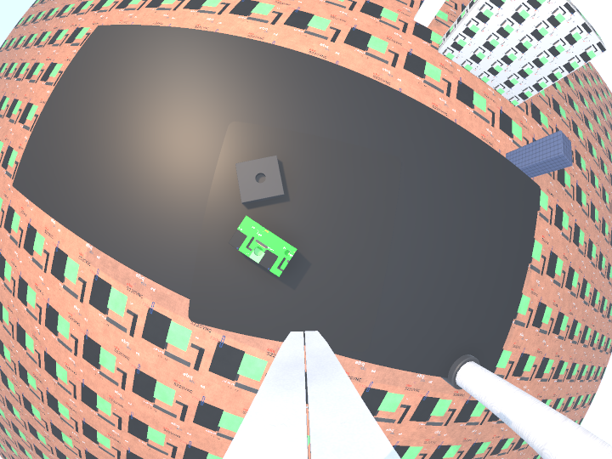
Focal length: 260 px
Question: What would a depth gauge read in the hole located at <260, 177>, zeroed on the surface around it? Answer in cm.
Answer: 1.0

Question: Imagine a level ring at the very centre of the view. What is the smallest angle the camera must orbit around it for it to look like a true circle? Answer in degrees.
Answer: 6

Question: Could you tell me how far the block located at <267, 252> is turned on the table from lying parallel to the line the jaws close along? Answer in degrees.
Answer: 35

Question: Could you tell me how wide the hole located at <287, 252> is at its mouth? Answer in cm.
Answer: 1.0

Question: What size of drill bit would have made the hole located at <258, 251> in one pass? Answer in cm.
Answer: 1.6

